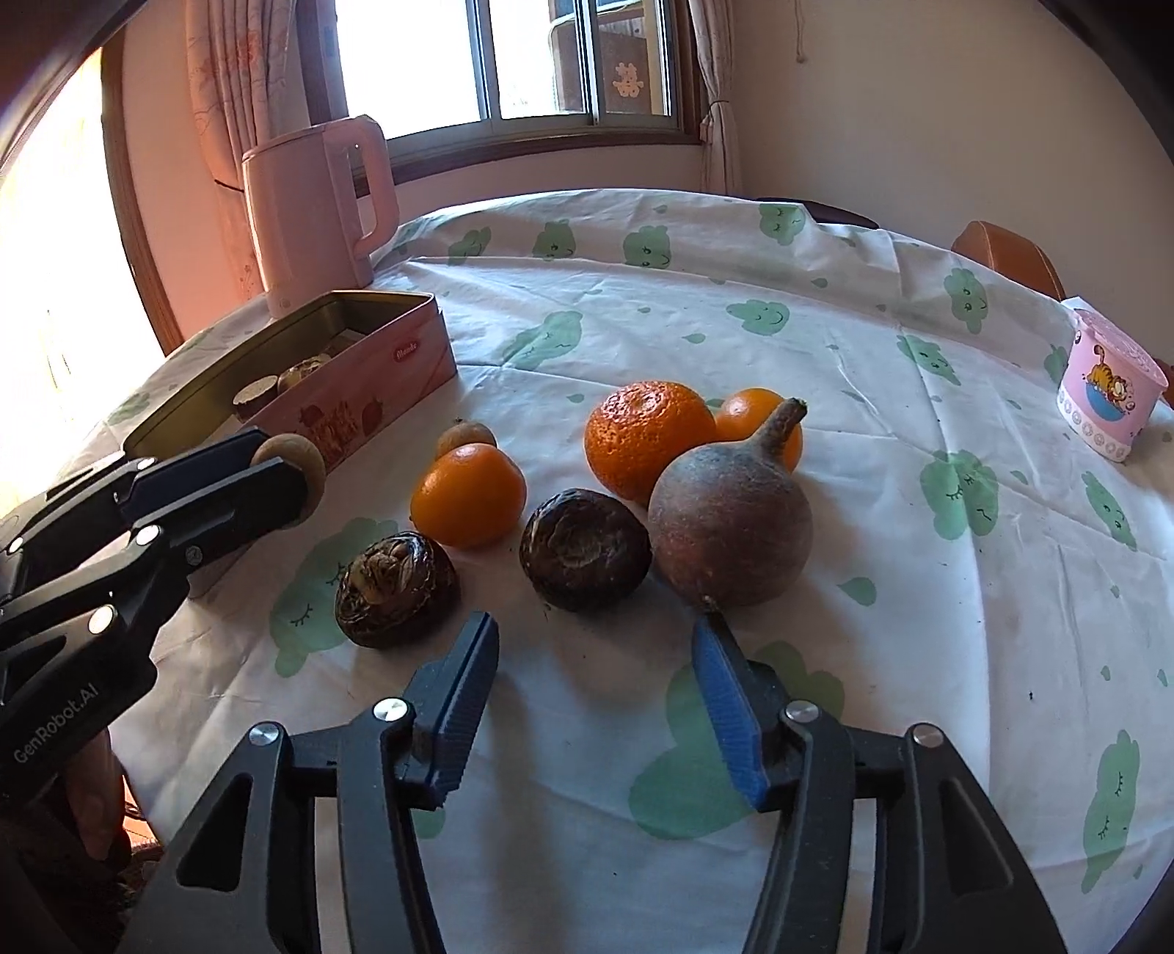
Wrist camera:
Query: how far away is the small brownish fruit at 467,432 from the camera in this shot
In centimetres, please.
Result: I'd estimate 17 centimetres.
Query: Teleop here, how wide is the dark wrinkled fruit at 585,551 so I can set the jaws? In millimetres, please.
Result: That'd be about 34 millimetres.
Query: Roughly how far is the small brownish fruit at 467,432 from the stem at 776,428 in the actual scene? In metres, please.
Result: approx 0.11 metres
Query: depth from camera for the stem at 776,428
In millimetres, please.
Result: The depth is 115 millimetres.
